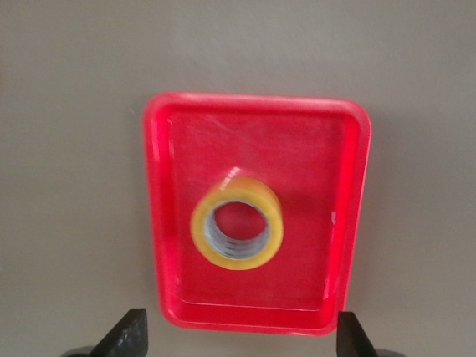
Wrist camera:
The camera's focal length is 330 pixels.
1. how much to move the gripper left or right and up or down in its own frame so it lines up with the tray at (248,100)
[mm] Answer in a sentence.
Move the gripper 8 millimetres to the left and 151 millimetres up.
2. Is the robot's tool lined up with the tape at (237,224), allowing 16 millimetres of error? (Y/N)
N
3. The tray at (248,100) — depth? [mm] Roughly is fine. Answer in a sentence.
That's 377 millimetres.
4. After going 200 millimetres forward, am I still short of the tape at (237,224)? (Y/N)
Y
